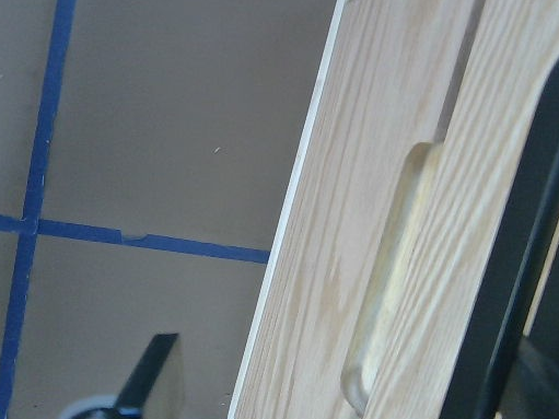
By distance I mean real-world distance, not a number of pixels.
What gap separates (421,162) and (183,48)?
0.607 ft

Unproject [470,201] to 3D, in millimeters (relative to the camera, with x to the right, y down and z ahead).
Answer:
(69, -3, 183)

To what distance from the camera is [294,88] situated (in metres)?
0.362

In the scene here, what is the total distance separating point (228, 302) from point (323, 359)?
0.123 metres

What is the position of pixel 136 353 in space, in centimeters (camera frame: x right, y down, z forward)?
(-10.0, 10.1, 35.9)

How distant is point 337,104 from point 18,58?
0.192m

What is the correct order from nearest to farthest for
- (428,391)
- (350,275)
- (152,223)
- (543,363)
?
1. (543,363)
2. (428,391)
3. (350,275)
4. (152,223)

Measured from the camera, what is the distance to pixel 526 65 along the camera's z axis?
17.3 centimetres

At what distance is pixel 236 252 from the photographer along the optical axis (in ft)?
1.210

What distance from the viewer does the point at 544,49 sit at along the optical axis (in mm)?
167

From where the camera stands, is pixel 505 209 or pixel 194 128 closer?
pixel 505 209

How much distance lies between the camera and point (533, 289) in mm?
114

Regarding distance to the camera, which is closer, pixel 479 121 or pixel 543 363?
pixel 543 363

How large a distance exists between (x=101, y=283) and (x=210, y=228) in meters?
0.081

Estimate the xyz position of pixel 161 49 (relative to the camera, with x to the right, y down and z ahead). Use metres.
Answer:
(-0.075, -0.101, 0.331)

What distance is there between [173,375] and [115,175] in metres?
0.225

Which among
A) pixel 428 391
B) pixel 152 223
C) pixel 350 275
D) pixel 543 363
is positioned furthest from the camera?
pixel 152 223

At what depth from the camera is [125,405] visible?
0.358ft

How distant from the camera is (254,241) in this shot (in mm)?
372

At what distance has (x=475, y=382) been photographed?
0.122m

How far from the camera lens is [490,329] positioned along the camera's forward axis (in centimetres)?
12.0

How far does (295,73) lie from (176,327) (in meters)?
0.198

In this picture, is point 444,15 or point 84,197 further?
point 84,197
